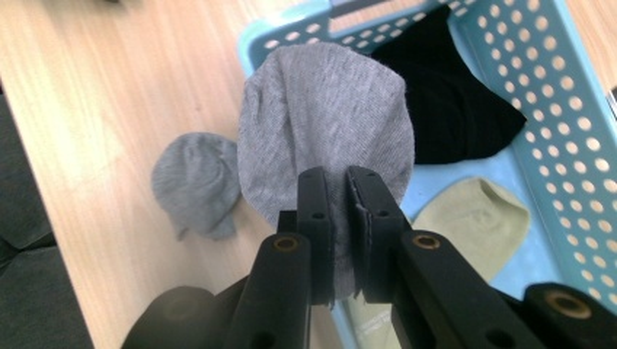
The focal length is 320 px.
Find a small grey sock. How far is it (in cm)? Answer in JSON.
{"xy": [195, 185], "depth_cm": 23.5}
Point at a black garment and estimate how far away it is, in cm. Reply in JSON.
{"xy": [466, 121], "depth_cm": 25.8}
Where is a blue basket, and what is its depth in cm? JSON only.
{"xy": [517, 39], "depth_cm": 24.1}
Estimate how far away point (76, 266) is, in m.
0.26
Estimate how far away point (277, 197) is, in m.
0.13
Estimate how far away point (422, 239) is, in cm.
6.9
